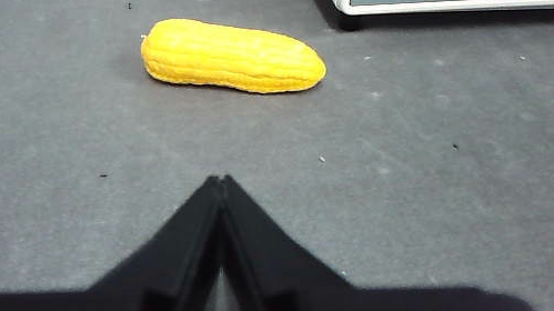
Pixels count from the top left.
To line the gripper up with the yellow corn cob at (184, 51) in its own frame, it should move 2.6 centimeters to the left and 2.8 centimeters down.
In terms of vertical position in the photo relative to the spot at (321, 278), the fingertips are further up.
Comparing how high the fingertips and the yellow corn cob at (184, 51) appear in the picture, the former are lower.
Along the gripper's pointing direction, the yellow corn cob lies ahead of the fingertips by 24.0 centimeters.
